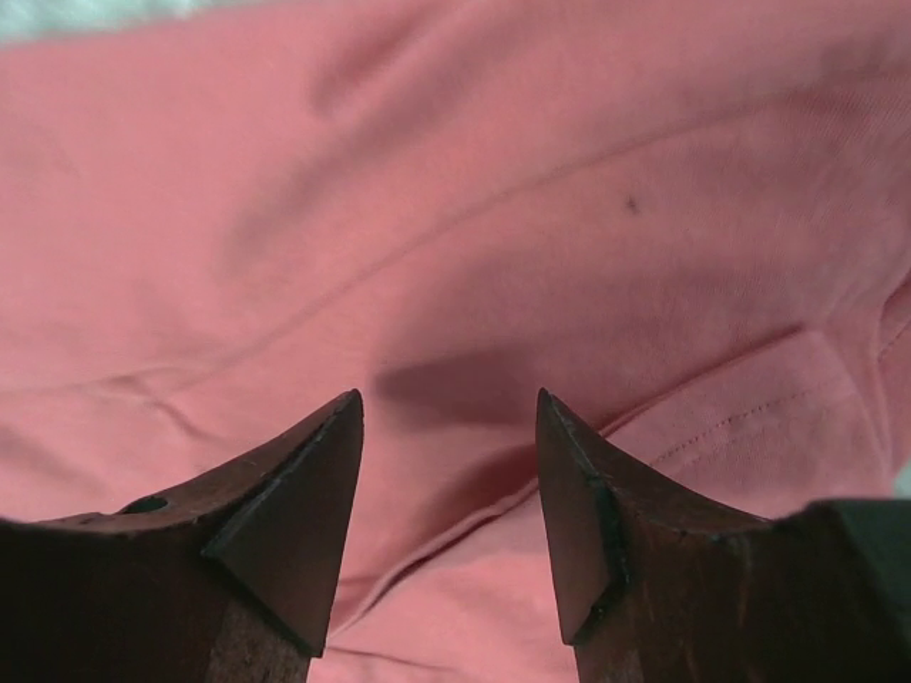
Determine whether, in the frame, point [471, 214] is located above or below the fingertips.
above
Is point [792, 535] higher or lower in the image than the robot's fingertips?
lower
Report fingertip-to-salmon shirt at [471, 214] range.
about 5.2 centimetres
